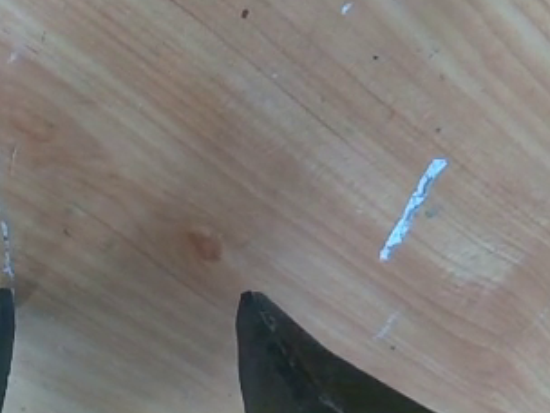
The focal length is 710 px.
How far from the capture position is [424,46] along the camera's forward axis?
153 mm

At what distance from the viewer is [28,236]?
0.141 metres

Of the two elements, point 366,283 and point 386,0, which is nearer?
point 386,0

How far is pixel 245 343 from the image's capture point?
0.142 m

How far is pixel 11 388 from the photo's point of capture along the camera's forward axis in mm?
152

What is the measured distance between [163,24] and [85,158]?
0.101 feet

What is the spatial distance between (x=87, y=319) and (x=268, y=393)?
0.055 meters

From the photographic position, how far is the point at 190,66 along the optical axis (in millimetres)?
139

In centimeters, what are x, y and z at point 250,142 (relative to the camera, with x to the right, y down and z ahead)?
(-0.5, -1.3, 14.9)

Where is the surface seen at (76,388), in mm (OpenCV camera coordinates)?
(-46, 42, 157)

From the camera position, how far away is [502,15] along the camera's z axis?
0.509 ft

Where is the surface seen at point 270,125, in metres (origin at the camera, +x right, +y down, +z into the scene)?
(-0.001, -0.017, 0.149)

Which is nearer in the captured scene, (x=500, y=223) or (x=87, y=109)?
(x=87, y=109)

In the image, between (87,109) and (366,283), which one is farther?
(366,283)

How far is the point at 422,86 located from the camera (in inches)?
6.13

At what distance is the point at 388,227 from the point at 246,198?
34mm

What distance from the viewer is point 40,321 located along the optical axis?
0.149 m

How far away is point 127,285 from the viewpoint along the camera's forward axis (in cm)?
15.2

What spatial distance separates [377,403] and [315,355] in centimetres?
1.9

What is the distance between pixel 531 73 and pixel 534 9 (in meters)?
0.013

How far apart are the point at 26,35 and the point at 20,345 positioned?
0.068m
